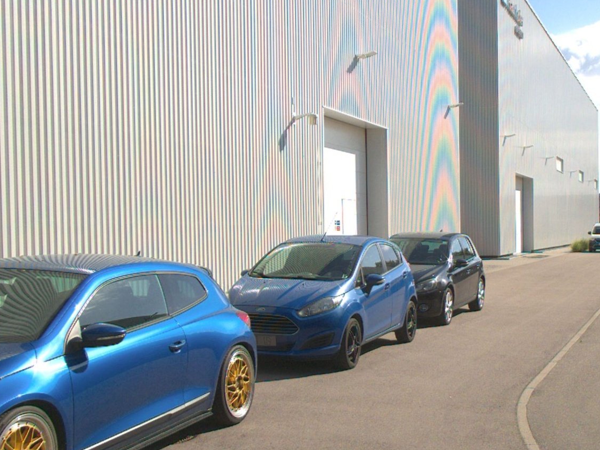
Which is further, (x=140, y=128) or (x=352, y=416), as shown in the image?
(x=140, y=128)

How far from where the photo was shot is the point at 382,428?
697cm

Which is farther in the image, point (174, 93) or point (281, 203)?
point (281, 203)

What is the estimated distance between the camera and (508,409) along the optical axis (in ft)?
25.0

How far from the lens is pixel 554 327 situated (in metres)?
13.9

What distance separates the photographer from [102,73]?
13.4 m

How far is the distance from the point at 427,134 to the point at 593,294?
10943mm

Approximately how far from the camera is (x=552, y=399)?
8020mm

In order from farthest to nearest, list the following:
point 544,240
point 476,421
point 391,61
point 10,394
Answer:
1. point 544,240
2. point 391,61
3. point 476,421
4. point 10,394

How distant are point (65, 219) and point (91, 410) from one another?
7659 mm

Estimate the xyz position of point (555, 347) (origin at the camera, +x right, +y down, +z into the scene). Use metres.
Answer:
(3.54, 1.62, 11.67)

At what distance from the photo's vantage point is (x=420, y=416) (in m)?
7.43

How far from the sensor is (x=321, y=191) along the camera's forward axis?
69.5 feet

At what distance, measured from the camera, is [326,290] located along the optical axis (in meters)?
9.78

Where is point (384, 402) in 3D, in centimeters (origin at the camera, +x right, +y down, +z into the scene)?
(79, 158, 794)

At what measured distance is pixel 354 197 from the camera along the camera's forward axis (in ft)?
82.4

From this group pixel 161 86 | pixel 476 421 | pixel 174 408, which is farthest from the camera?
pixel 161 86

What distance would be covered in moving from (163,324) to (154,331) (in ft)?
0.68

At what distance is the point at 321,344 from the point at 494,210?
113 feet

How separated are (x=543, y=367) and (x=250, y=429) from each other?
431 centimetres

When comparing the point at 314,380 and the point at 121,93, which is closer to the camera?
the point at 314,380

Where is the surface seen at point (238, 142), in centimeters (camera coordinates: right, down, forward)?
(-122, -158, 1731)

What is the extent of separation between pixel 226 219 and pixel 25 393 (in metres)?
12.2
